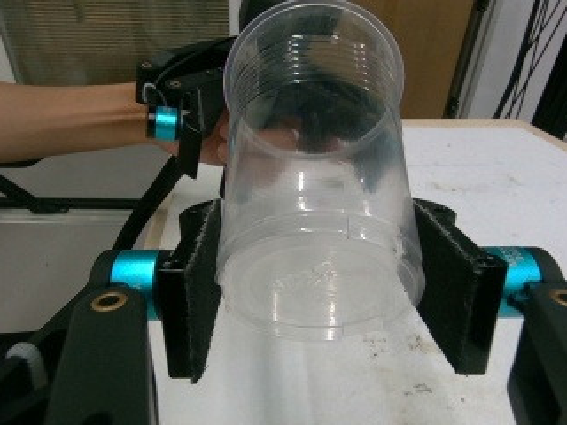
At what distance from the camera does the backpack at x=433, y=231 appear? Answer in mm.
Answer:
I can't answer that: there isn't a backpack in the photo.
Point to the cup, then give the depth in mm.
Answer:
x=314, y=169, 86 millimetres
